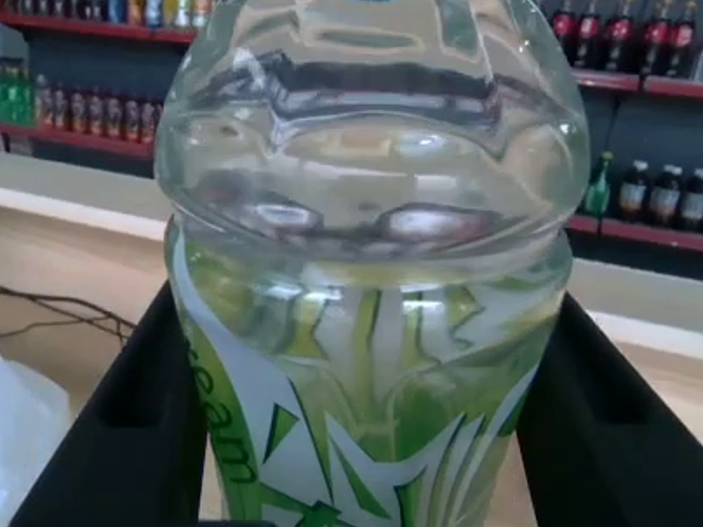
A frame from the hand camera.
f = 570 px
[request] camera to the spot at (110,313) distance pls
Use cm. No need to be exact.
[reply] About 63 cm from the camera.
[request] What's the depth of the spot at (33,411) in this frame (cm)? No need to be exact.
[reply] Depth: 34 cm.
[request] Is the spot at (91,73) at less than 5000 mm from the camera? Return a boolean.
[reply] True
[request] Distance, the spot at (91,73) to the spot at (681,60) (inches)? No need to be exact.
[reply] 75 in or so.
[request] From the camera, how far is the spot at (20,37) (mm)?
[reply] Close to 1910 mm.
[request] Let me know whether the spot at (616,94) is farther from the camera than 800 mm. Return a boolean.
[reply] True
